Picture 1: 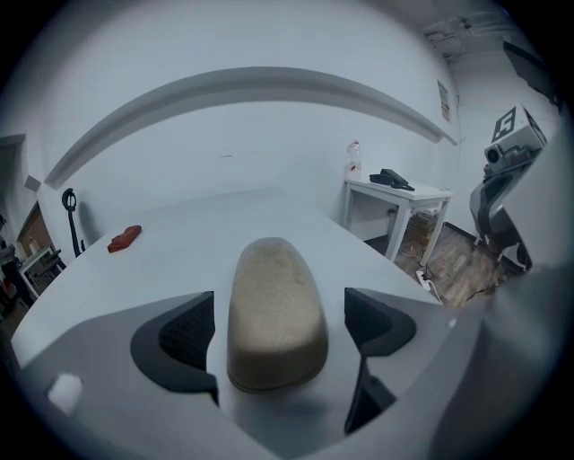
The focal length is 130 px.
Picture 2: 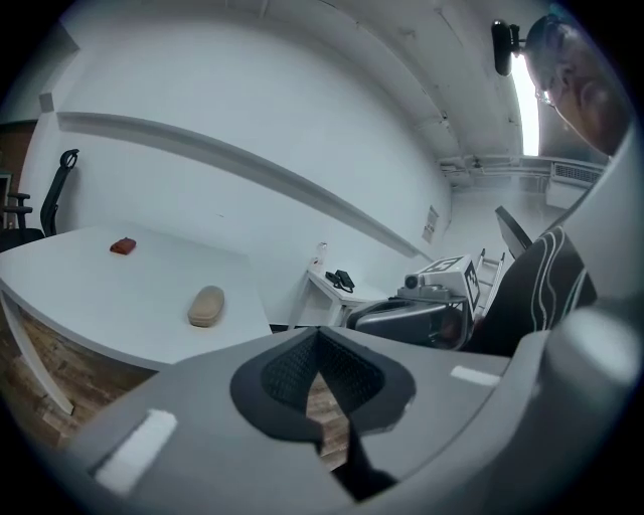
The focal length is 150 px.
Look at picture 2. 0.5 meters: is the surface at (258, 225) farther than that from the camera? Yes
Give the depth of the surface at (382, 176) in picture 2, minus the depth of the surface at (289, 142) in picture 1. 0.64 meters
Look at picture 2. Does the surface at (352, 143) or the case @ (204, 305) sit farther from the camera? The surface at (352, 143)
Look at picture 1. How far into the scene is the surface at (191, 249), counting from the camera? 0.25 meters
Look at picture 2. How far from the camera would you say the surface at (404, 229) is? 1.76 meters
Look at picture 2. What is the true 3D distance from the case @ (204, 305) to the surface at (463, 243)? 3.25 meters
